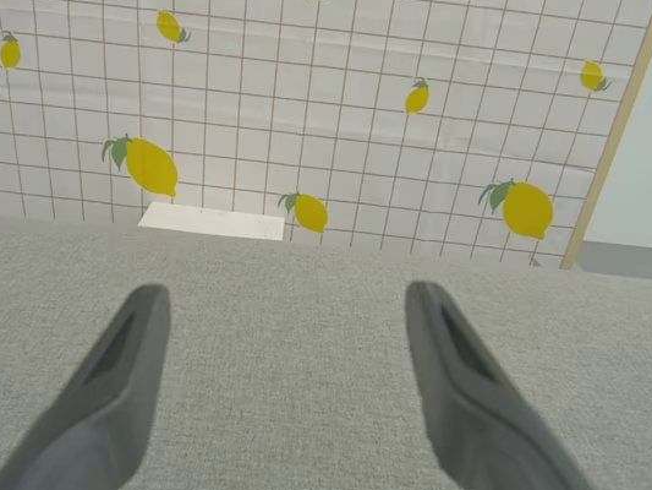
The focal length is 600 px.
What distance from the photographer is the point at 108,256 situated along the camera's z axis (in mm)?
379

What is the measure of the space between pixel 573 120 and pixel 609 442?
66.4cm

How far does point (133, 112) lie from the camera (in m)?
0.844

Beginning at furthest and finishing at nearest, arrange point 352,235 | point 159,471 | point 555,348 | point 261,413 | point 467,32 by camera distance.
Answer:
point 352,235 > point 467,32 > point 555,348 > point 261,413 > point 159,471

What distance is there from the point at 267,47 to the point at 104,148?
281 millimetres

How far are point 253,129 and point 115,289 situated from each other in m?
0.552

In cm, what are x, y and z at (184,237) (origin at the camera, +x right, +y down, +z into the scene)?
(-10.0, -0.6, 41.8)

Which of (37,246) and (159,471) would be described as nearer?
(159,471)

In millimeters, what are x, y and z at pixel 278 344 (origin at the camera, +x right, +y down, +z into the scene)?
(-26, 52, 317)

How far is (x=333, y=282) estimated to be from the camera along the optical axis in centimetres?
38.2

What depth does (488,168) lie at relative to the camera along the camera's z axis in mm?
894

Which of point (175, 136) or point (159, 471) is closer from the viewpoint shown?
point (159, 471)

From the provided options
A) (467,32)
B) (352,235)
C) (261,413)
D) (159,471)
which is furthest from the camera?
(352,235)

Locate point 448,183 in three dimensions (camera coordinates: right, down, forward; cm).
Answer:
(17.4, -9.1, 90.2)

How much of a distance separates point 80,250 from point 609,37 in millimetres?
727

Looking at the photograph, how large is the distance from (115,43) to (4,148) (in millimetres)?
243

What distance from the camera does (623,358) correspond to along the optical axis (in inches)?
13.74

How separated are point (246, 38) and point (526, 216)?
47.8 centimetres

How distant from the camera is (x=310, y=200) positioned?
91.4cm

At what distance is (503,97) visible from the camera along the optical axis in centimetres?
84.6

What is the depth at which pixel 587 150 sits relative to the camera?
881 millimetres

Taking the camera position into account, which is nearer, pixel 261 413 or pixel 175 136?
pixel 261 413

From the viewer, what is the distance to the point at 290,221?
92.9 centimetres
